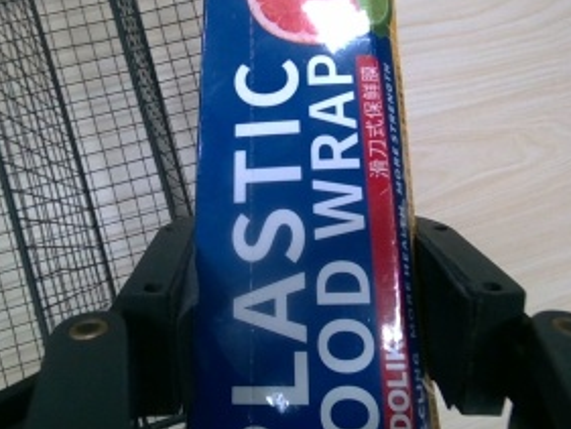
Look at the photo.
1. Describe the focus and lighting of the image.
Slightly soft, bright, with some glare
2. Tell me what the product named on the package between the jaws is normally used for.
Wrapping and covering food
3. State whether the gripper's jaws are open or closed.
Open, around the blue box
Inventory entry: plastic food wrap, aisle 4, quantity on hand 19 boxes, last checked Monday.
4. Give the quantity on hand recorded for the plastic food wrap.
The recorded quantity on hand is 19 boxes.
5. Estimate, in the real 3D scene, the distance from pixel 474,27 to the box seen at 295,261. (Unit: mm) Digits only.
391
